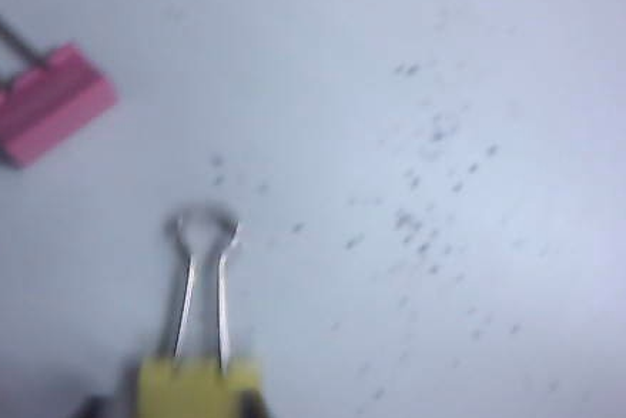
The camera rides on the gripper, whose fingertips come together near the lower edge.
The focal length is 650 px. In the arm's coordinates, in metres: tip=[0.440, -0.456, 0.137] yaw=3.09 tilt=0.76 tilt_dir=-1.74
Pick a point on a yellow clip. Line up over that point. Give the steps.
Yellow clip: at (197, 395)
Spot straight below the gripper: (171, 385)
Gap right in the picture ≈ 0.005 m
Gap up in the picture ≈ -0.002 m
Picture right, in the arm's axes = (cos(yaw), sin(yaw)) = (cos(3.09), sin(3.09)) = (-0.999, 0.052)
Picture up, in the arm's axes = (-sin(yaw), cos(yaw)) = (-0.052, -0.999)
Move = gap right × picture right + gap up × picture up = 0.005 × (-0.999, 0.052) + (-0.002) × (-0.052, -0.999) = (-0.005, 0.002) m
New position = tip + move = (0.440, -0.456) + (-0.005, 0.002) = (0.435, -0.454) m
Distance to move = √((-0.005)² + 0.002²) = 0.005 m
Lined up to begin with (within 0.02 m)? 0.005 < 0.02, so yes
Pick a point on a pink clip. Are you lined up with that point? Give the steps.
Pink clip: at (39, 103)
Spot straight below the gripper: (171, 385)
Gap right in the picture ≈ -0.031 m
Gap up in the picture ≈ 0.056 m
Picture right, in the arm's axes = (cos(yaw), sin(yaw)) = (cos(3.09), sin(3.09)) = (-0.999, 0.052)
Picture up, in the arm's axes = (-sin(yaw), cos(yaw)) = (-0.052, -0.999)
Move = gap right × picture right + gap up × picture up = -0.031 × (-0.999, 0.052) + 0.056 × (-0.052, -0.999) = (0.028, -0.058) m
New position = tip + move = (0.440, -0.456) + (0.028, -0.058) = (0.468, -0.514) m
Distance to move = √(0.028² + (-0.058)²) = 0.064 m
Lined up (within 0.02 m)? 0.064 ≥ 0.02, so no
